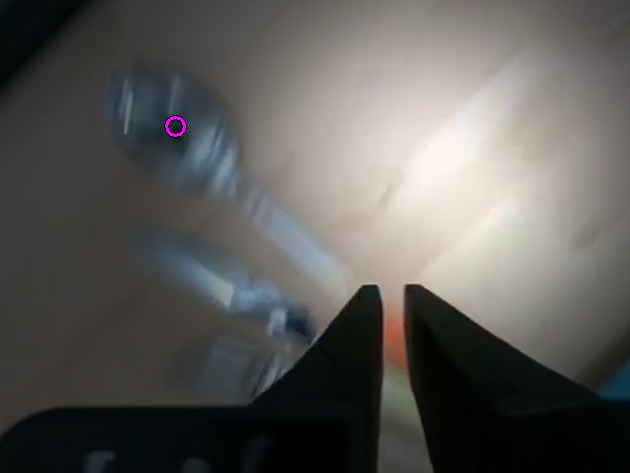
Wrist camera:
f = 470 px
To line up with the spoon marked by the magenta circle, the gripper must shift left.
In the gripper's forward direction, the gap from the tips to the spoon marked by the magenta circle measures thirteen centimetres.
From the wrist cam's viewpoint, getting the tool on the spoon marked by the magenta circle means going up.
